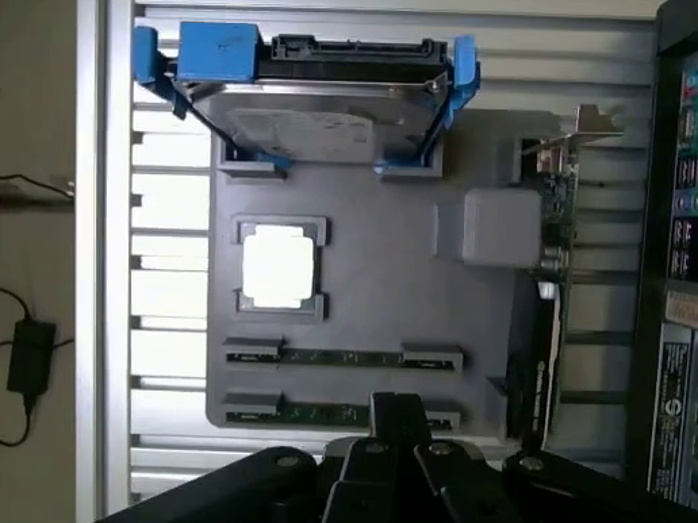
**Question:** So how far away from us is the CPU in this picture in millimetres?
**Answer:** ~325 mm

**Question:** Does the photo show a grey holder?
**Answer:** yes

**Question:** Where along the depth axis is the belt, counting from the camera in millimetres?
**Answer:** belt not visible

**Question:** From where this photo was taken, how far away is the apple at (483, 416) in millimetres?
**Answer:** not in view

